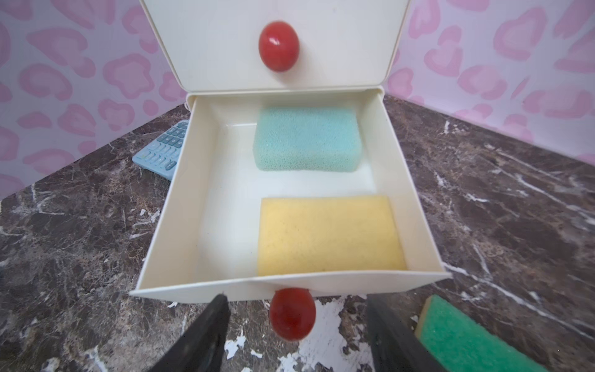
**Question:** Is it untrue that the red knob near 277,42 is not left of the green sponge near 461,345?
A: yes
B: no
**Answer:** A: yes

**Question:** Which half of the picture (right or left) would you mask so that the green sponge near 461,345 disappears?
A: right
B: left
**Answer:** A: right

